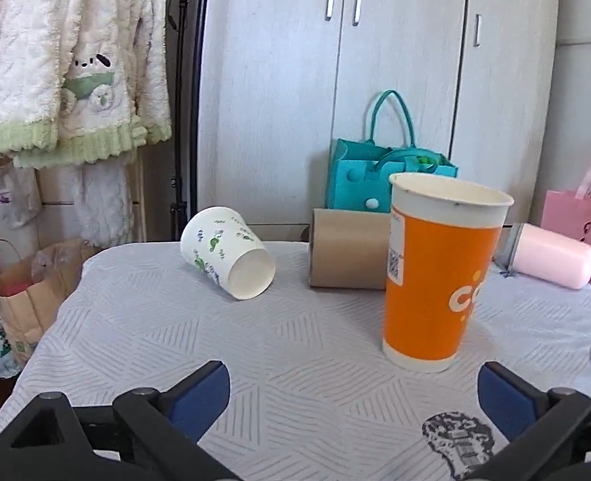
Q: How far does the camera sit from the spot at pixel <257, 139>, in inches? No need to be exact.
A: 42 inches.
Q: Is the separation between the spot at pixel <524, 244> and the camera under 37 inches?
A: Yes.
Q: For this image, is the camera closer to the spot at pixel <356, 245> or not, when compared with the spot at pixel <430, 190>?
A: No.
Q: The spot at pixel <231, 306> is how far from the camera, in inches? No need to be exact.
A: 15 inches.
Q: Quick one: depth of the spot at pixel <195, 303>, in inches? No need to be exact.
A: 15 inches.
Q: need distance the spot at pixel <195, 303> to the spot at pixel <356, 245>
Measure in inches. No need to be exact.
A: 6 inches.
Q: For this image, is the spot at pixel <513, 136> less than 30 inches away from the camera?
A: No.
